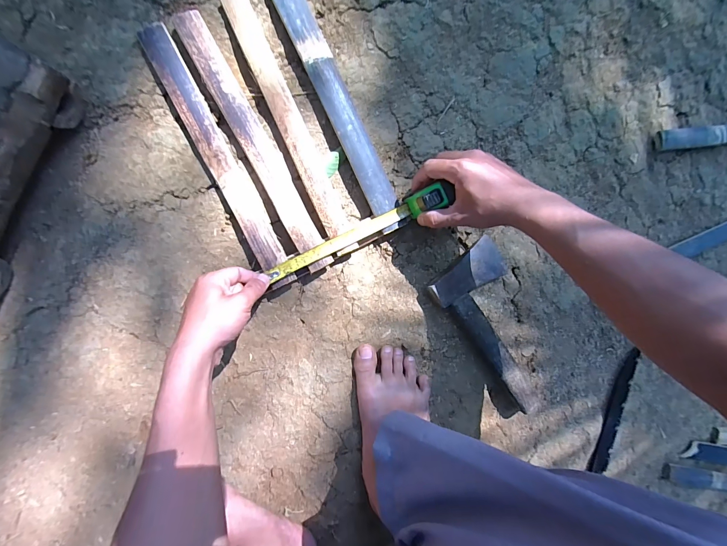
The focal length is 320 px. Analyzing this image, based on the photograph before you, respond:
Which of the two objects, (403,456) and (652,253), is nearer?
(652,253)

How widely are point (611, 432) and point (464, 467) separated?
0.455 metres

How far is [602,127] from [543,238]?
31.7cm

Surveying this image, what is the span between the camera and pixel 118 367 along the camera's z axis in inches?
16.78

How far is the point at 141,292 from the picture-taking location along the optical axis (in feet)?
1.372

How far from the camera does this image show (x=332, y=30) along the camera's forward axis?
1.431 ft

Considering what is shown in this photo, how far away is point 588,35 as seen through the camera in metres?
0.490

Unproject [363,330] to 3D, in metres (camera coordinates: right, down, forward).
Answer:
(0.000, 0.084, 0.464)

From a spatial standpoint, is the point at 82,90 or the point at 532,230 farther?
the point at 82,90

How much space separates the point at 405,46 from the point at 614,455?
740mm

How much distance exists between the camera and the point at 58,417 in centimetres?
43.3

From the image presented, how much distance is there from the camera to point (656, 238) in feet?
1.764

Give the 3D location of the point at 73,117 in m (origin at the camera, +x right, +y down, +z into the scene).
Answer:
(-0.355, -0.190, 0.390)

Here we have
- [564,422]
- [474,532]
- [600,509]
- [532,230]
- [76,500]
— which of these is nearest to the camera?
[600,509]

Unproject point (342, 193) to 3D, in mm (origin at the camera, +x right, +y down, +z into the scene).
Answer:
(-30, -114, 454)

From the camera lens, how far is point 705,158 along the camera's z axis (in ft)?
1.765

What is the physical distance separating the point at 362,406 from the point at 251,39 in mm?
500

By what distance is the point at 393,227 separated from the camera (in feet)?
1.457

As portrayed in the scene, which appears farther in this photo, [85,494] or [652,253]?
[85,494]

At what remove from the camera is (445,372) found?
0.481 m

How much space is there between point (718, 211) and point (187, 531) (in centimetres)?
86.3

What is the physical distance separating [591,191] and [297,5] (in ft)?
1.667

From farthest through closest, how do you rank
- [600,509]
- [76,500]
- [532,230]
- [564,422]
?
1. [564,422]
2. [76,500]
3. [532,230]
4. [600,509]
